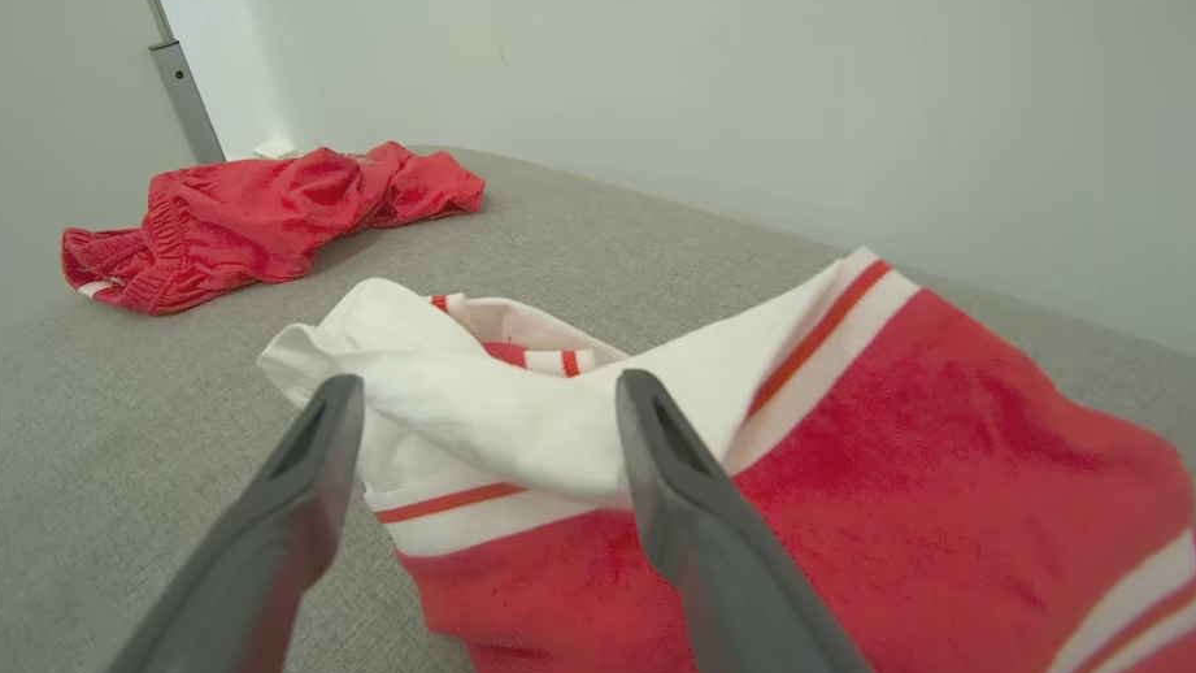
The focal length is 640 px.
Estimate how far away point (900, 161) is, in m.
0.433
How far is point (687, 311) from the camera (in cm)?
28.1
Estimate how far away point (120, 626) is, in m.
0.209
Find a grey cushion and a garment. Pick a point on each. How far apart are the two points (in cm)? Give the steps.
Grey cushion: pixel (35, 473), depth ≈ 28.0 cm
Garment: pixel (243, 217), depth ≈ 35.5 cm
Difference in the image plane ≈ 14.7 cm
Depth difference = 35.5 - 28.0 = 7.5 cm
Straight-line distance = √(difference in the image plane² + depth difference²) = √(14.7² + 7.5²) = 16.5 cm
